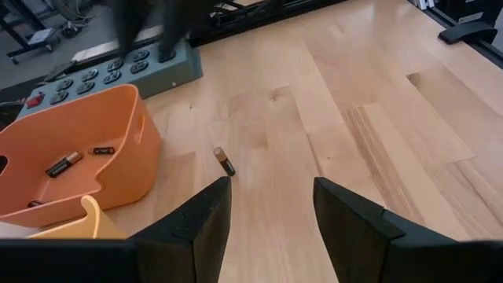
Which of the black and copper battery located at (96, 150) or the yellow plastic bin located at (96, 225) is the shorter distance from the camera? The yellow plastic bin
